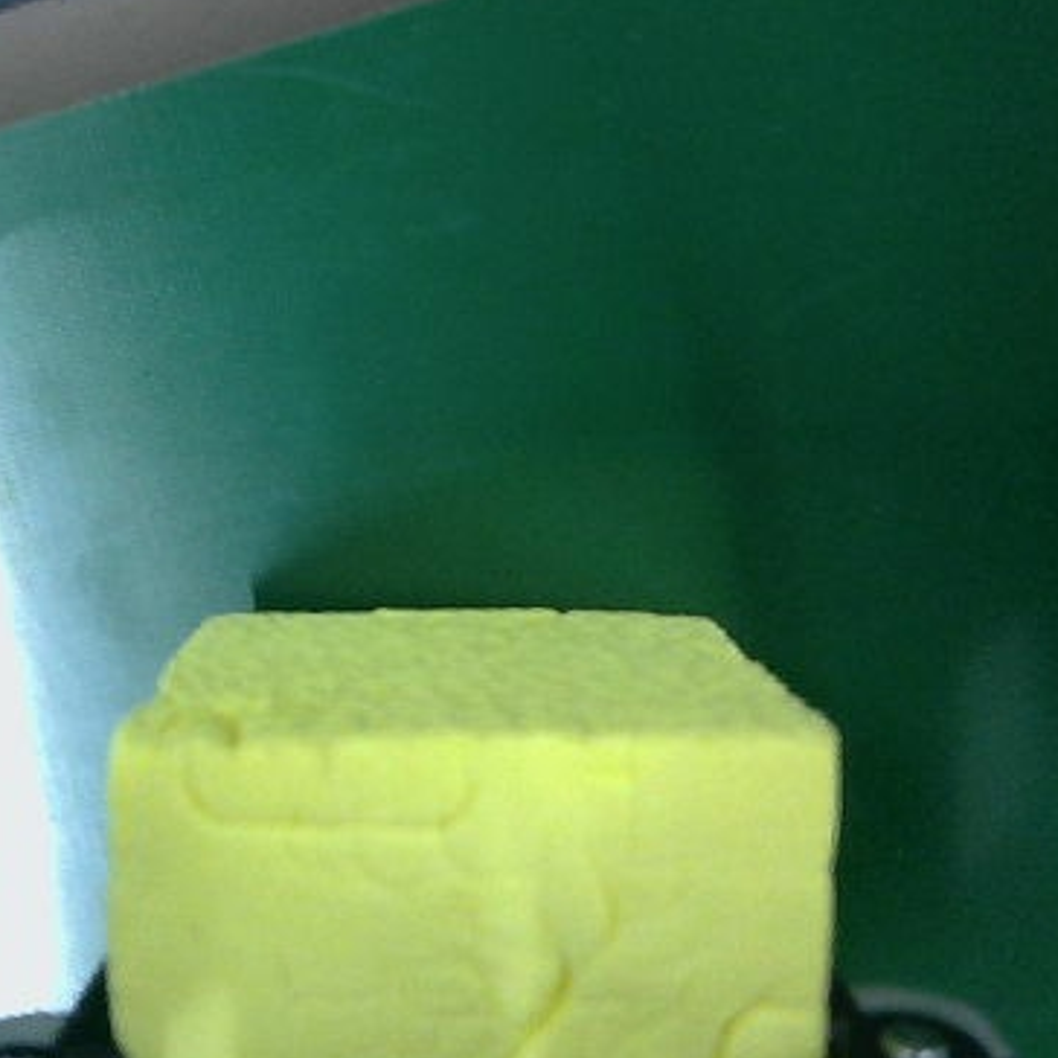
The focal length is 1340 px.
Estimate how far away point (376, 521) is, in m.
0.17
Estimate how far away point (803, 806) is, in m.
0.11
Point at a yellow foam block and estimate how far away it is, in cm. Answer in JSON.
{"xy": [466, 867], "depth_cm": 11.3}
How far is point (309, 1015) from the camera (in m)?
0.11
